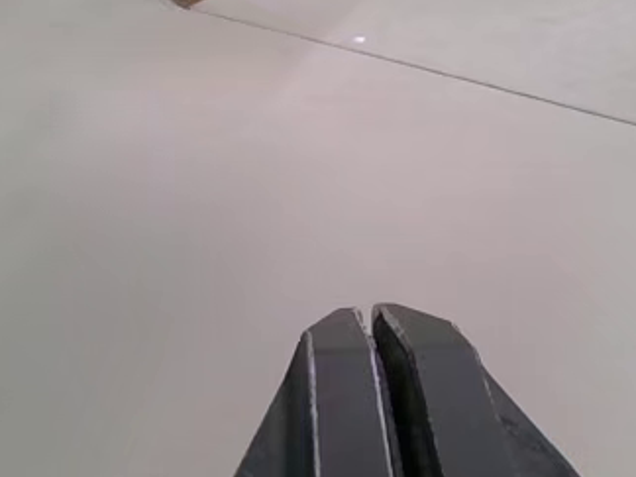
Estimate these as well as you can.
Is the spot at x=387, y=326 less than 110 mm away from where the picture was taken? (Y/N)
Y.
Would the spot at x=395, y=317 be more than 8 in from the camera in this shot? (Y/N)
N.
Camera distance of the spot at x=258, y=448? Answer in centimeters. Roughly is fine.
I'd estimate 7 cm.
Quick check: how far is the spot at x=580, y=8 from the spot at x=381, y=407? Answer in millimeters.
Looks like 343 mm.
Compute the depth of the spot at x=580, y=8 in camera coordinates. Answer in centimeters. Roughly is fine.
The depth is 37 cm.
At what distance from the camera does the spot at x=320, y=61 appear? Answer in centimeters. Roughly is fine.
It's roughly 36 cm from the lens.
